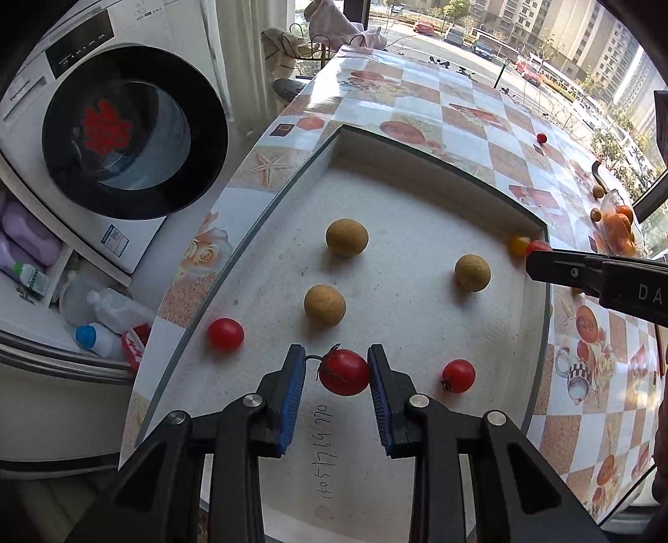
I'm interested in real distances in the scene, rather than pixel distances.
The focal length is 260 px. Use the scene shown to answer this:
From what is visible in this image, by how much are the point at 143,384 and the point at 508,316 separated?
0.284 meters

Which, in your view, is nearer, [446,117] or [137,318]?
[446,117]

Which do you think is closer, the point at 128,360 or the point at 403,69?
the point at 403,69

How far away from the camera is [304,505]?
115 millimetres

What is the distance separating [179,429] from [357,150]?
233 mm

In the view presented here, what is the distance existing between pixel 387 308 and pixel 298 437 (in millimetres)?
99

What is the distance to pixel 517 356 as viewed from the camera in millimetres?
156

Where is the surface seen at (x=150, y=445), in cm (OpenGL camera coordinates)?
(-5.4, -4.6, -4.9)

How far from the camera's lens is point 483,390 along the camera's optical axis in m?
0.148

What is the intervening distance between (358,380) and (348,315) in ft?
0.200

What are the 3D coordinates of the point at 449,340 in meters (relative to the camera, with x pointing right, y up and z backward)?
(0.076, -0.037, -0.160)

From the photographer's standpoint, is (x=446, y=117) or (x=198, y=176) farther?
(x=198, y=176)

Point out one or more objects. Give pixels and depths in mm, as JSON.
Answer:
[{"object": "shallow tray", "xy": [418, 234], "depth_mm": 191}]

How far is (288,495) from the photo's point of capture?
0.385 ft

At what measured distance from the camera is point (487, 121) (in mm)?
285

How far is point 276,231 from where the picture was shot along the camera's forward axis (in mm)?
179

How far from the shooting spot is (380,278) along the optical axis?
17.5 centimetres

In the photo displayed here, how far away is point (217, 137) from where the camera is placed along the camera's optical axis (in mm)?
411
